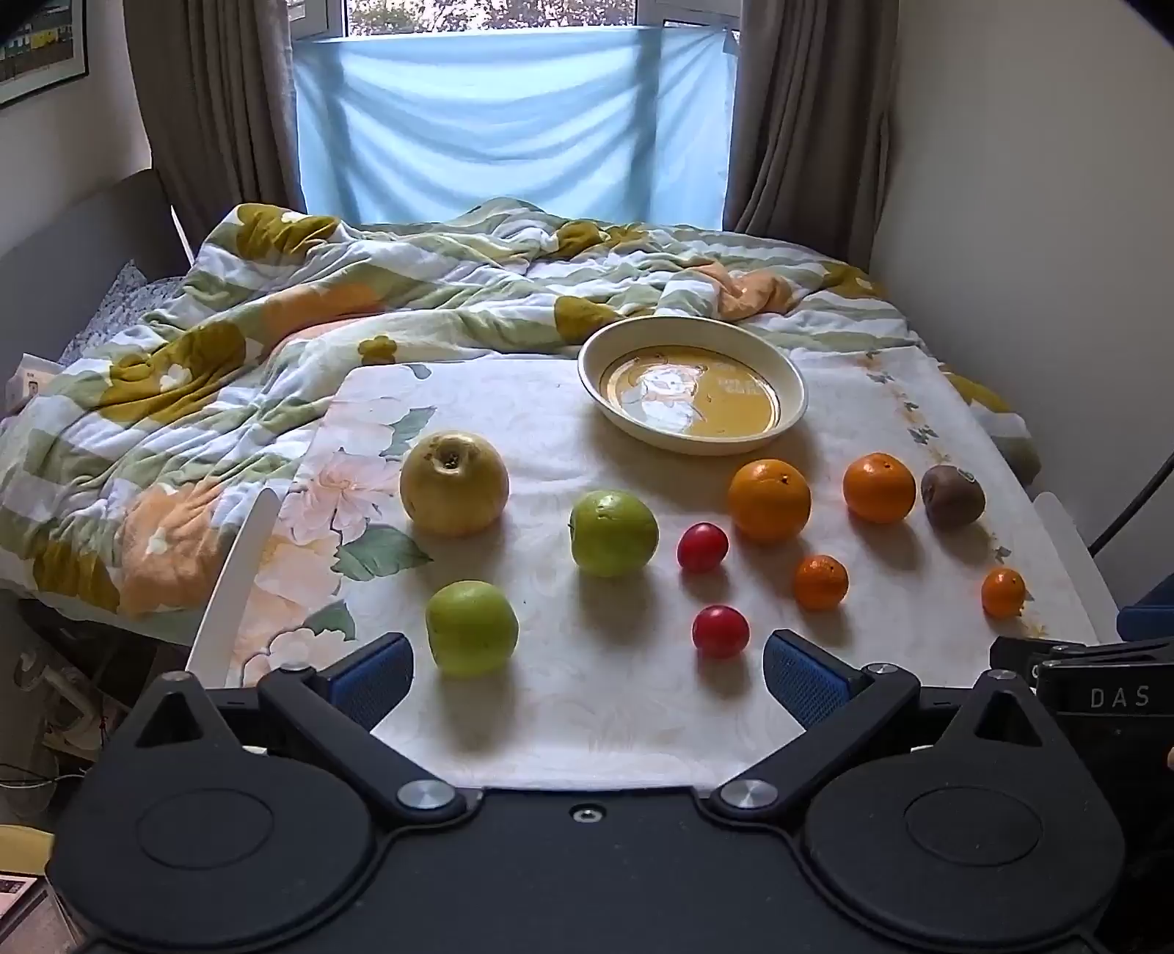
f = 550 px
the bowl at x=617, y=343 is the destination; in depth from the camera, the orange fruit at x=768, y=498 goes farther
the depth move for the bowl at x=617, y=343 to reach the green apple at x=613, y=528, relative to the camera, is closer
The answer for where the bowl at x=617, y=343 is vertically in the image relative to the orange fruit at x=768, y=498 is up.
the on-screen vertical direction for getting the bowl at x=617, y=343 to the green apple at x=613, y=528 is down
